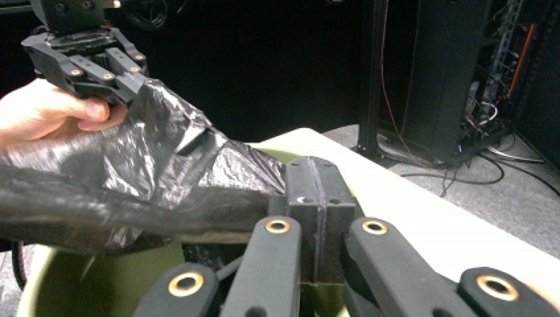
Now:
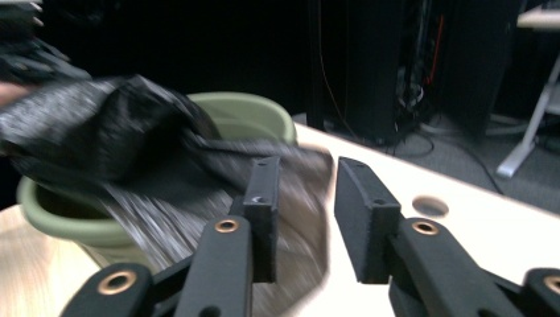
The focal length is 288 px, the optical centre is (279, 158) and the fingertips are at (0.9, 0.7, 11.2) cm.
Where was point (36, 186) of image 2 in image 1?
[50, 267]
